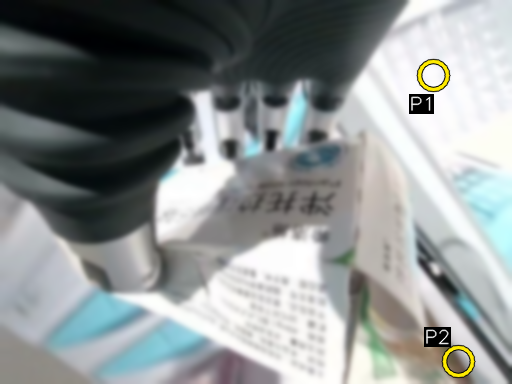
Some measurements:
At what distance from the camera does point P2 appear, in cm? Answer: 27.1cm
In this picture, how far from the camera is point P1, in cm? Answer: 23.1cm
